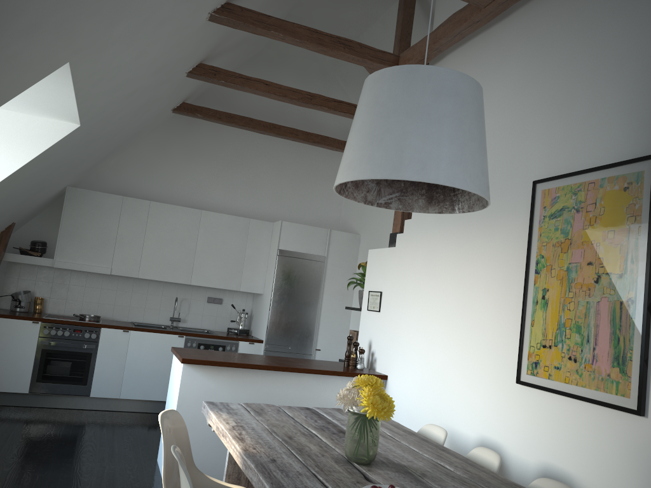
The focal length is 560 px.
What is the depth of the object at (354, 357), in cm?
487.3
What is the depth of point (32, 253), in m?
6.267
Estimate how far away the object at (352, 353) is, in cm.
495.9
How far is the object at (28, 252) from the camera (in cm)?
624.7
